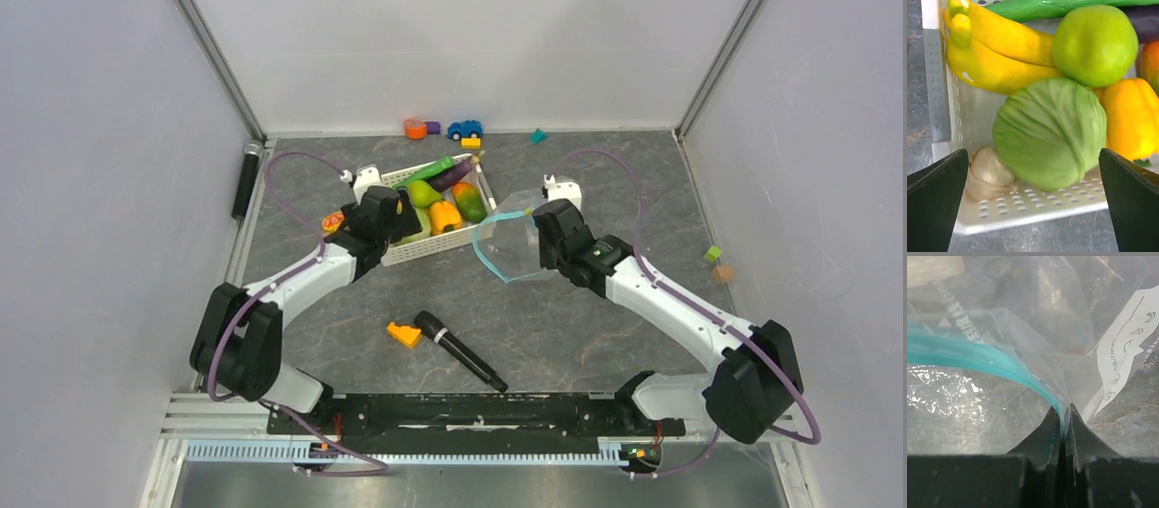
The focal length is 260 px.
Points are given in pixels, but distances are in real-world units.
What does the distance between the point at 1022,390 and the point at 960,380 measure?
66 millimetres

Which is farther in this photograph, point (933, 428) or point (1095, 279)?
point (933, 428)

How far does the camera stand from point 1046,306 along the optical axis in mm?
272

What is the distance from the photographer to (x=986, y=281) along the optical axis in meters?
0.27

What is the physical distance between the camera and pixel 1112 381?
0.27 meters

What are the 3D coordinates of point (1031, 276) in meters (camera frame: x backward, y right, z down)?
(-0.269, -0.001, -0.109)

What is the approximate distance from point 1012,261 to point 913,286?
0.10 m

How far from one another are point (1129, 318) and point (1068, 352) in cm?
7.4

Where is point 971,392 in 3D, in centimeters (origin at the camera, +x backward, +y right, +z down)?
(-28.8, -6.4, 1.1)

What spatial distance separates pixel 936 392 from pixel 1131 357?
212 mm

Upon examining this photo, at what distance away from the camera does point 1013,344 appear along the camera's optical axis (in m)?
0.28

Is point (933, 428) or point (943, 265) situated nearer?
point (943, 265)

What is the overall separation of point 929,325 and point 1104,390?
19.5cm

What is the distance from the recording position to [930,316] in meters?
0.28

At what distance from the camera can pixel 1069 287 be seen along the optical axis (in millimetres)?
268

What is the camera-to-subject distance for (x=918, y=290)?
278 millimetres

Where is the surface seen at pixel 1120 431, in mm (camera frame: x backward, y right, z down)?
(-277, 97, 55)

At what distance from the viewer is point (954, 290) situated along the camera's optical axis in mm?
276

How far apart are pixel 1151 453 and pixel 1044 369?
0.15m

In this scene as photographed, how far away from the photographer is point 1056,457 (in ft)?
0.26
